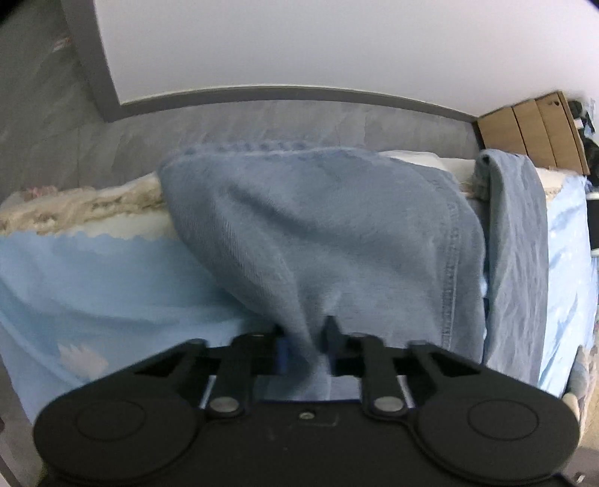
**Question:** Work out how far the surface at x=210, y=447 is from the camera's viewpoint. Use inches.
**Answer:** 1.8 inches

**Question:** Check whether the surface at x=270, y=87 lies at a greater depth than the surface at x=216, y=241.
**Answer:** yes

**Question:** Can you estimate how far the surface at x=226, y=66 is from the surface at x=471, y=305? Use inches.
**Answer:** 25.8 inches

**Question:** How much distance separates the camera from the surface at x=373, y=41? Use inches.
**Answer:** 19.6 inches

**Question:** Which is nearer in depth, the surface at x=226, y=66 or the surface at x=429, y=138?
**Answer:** the surface at x=226, y=66

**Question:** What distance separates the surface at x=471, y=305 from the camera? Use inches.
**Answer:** 7.2 inches

